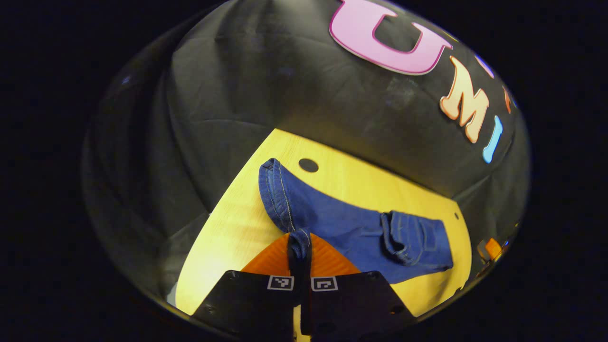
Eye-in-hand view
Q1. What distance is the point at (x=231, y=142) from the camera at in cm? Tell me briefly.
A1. Depth: 49.5 cm.

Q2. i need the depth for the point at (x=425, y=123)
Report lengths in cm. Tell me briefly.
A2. Looks like 31.8 cm.

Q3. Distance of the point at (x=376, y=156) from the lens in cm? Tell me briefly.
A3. Maybe 46.2 cm.

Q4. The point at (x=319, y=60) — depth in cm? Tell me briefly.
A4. Roughly 26.4 cm from the viewpoint.

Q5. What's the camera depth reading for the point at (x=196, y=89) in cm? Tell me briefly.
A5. About 30.8 cm.

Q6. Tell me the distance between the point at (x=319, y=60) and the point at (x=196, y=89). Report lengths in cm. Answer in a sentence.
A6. I get 36.8 cm.

